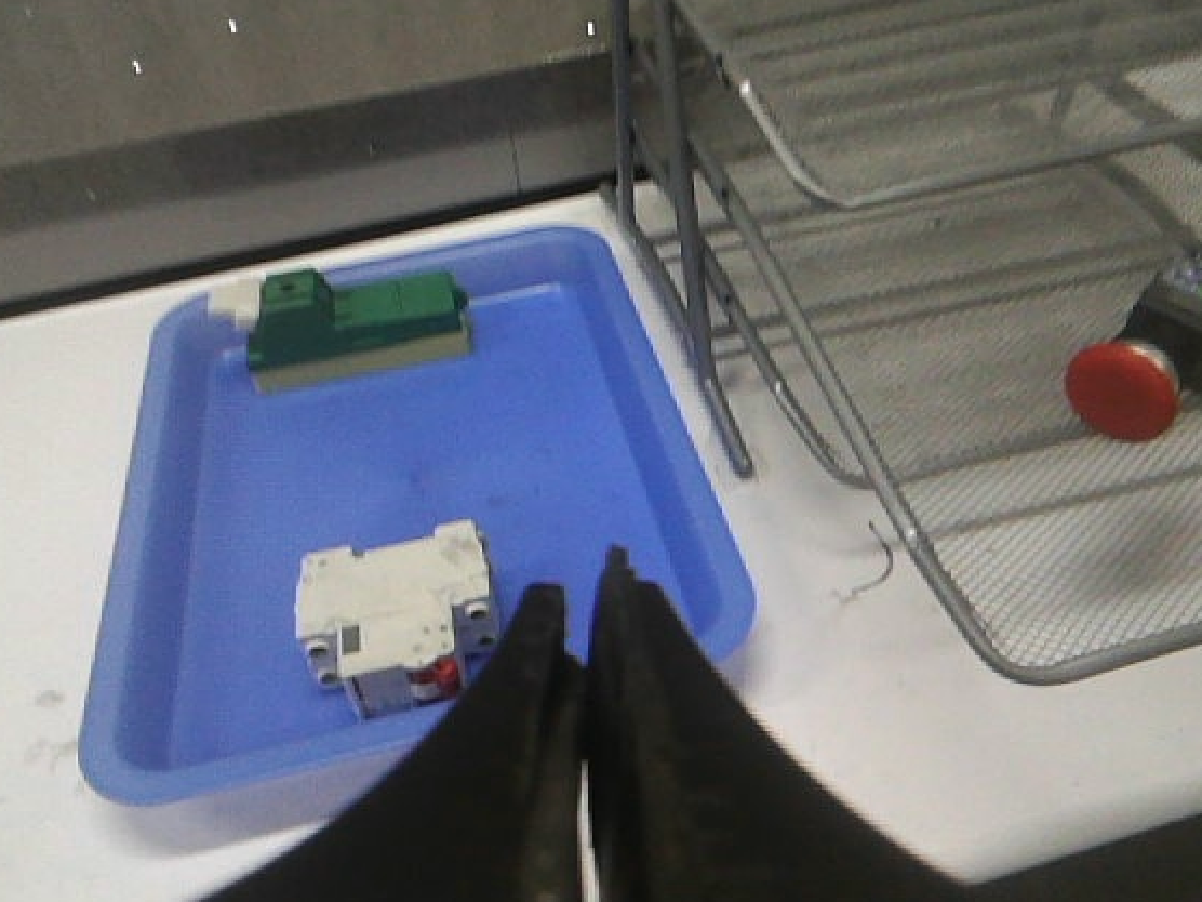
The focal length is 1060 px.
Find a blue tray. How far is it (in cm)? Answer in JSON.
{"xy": [548, 438], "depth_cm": 53.3}
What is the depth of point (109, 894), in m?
0.38
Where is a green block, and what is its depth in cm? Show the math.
Position in the image: (318, 334)
Opposite edges: (249, 335), (465, 304)
Size in pixels = √((465 − 249)² + (335 − 304)²) = 218 px
True size ≈ 11.5 cm
Distance = focal length × true size ÷ size in pixels = 1060 × 11.5 ÷ 218 = 55.9 cm
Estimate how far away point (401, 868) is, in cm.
6.5
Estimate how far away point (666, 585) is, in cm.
45.4
